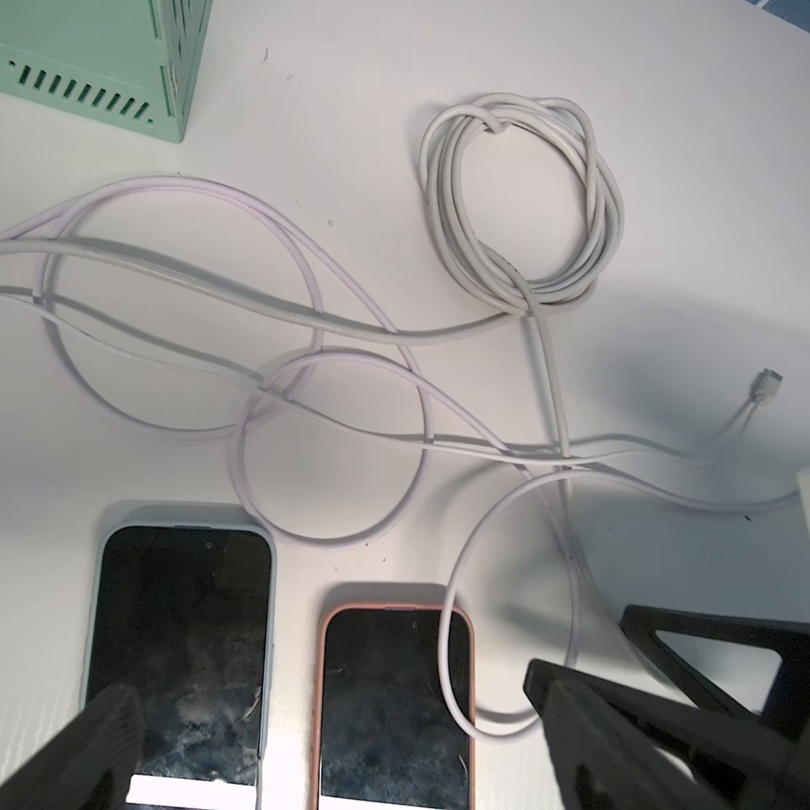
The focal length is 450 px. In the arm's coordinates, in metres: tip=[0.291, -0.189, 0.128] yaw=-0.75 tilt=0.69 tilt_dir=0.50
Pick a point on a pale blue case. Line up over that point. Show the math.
Pale blue case: at (181, 616)
Where the gripper would land: (284, 588)
Gap right in the picture ≈ -0.043 m
Gap up in the picture ≈ -0.008 m
Picture right, in the arm's axes = (cos(yaw), sin(yaw)) = (cos(-0.75), sin(-0.75)) = (0.732, -0.682)
Picture up, in the arm's axes = (-sin(yaw), cos(yaw)) = (0.682, 0.732)
Move = gap right × picture right + gap up × picture up = -0.043 × (0.732, -0.682) + (-0.008) × (0.682, 0.732) = (-0.037, 0.023) m
Target = tip + move = (0.291, -0.189) + (-0.037, 0.023) = (0.254, -0.166) m
Distance to move = √((-0.037)² + 0.023²) = 0.044 m
Lined up before the move (within 0.02 m)? 0.044 ≥ 0.02, so no
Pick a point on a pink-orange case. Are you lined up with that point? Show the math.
Pink-orange case: at (393, 701)
Where the gripper would land: (284, 588)
Gap right in the picture ≈ 0.048 m
Gap up in the picture ≈ -0.046 m
Picture right, in the arm's axes = (cos(yaw), sin(yaw)) = (cos(-0.75), sin(-0.75)) = (0.732, -0.682)
Picture up, in the arm's axes = (-sin(yaw), cos(yaw)) = (0.682, 0.732)
Move = gap right × picture right + gap up × picture up = 0.048 × (0.732, -0.682) + (-0.046) × (0.682, 0.732) = (0.004, -0.066) m
Target = tip + move = (0.291, -0.189) + (0.004, -0.066) = (0.295, -0.255) m
Distance to move = √(0.004² + (-0.066)²) = 0.066 m
Lined up (within 0.02 m)? 0.066 ≥ 0.02, so no
